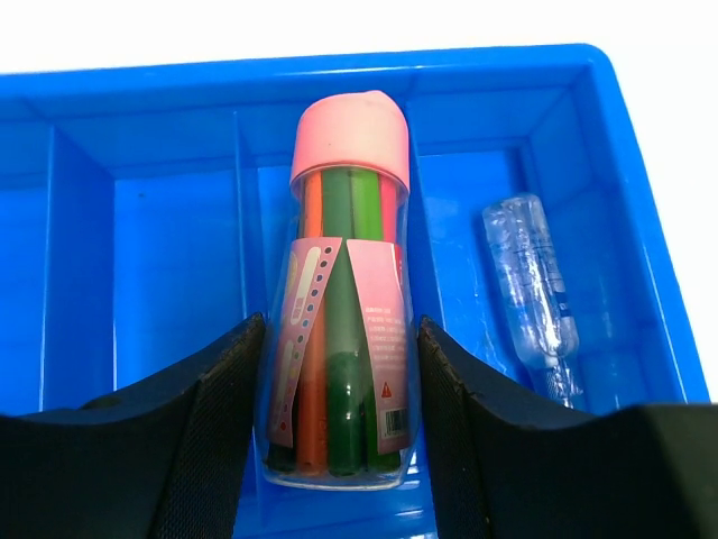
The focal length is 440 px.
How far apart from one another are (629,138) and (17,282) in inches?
12.25

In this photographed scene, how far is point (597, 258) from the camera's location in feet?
0.660

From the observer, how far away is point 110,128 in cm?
20.4

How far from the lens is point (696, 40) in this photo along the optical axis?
30.9 cm

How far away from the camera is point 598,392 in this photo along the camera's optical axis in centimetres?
20.7

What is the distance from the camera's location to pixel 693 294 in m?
0.264

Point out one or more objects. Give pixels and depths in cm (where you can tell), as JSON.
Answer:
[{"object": "pink cap", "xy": [352, 137], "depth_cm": 14.2}, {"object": "blue tray", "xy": [338, 67], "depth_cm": 18.8}, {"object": "clear-blue tube", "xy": [527, 282]}]

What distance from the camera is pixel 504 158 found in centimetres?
26.8

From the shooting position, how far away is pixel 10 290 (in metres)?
0.233

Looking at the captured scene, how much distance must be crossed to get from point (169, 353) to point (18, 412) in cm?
21.4

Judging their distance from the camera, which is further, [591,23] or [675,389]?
[591,23]

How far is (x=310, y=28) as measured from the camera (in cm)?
28.7

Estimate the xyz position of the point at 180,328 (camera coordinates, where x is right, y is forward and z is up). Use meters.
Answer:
(-0.096, 0.235, -0.028)

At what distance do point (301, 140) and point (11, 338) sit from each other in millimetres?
197

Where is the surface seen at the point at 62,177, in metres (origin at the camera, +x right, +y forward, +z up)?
(-0.137, 0.200, 0.045)

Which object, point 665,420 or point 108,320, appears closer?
point 665,420

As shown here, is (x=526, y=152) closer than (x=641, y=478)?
No
